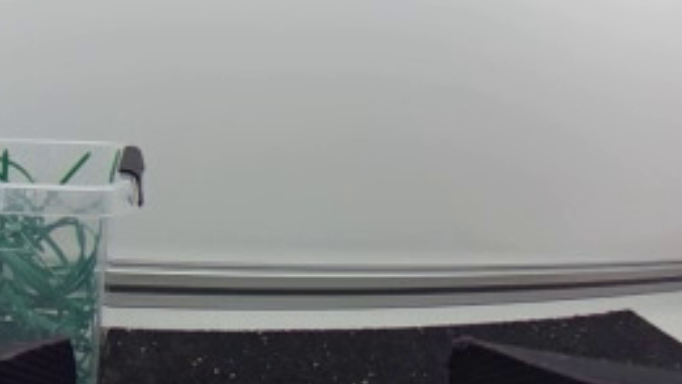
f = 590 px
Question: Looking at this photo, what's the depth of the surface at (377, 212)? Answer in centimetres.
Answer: About 68.7 cm

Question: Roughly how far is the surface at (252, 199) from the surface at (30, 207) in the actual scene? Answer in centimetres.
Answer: About 36.6 cm

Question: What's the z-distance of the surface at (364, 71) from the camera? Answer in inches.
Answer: About 25.5 in

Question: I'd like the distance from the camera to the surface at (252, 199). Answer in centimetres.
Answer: About 63.8 cm

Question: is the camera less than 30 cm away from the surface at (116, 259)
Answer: No

